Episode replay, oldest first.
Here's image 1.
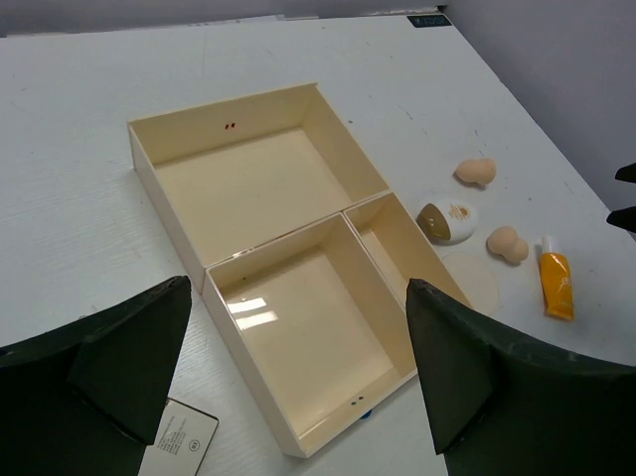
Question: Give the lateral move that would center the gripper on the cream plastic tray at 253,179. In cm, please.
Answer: Left: 6.4 cm.

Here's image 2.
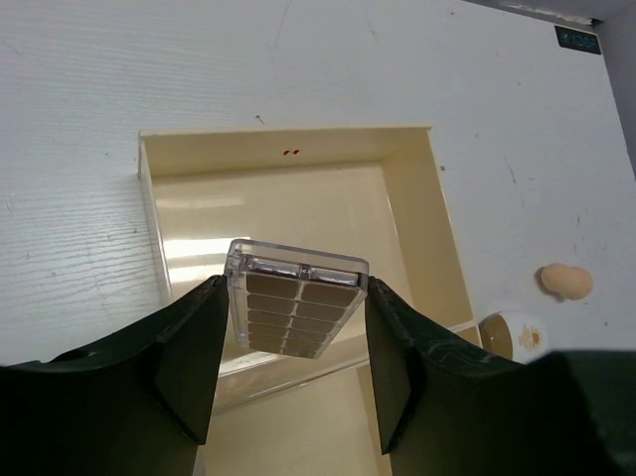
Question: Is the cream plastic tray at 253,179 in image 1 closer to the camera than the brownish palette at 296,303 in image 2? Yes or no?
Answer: No.

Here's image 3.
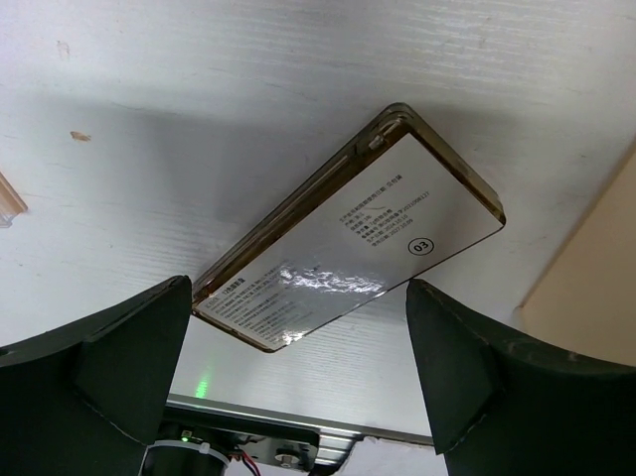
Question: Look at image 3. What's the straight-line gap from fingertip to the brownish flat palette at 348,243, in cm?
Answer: 2.8 cm.

